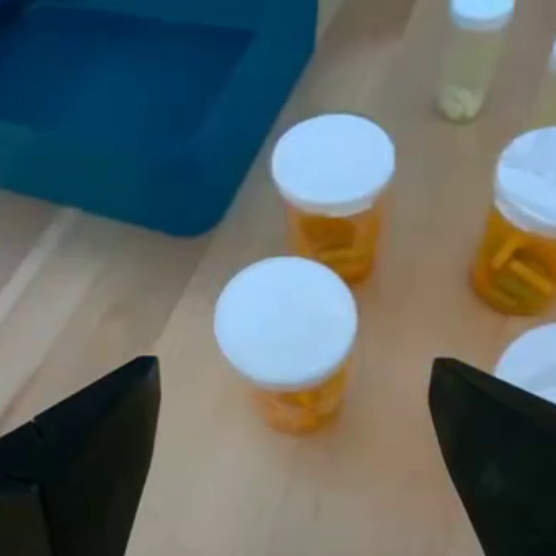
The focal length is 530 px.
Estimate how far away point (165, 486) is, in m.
0.21
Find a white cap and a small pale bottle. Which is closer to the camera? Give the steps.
White cap: pixel (284, 310), depth ≈ 16.7 cm
Small pale bottle: pixel (455, 97), depth ≈ 28.0 cm
Compare the depths: 16.7 < 28.0
Closer: white cap
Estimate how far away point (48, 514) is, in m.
0.07
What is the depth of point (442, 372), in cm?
9.9
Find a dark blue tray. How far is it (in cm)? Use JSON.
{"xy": [97, 105], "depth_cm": 33.9}
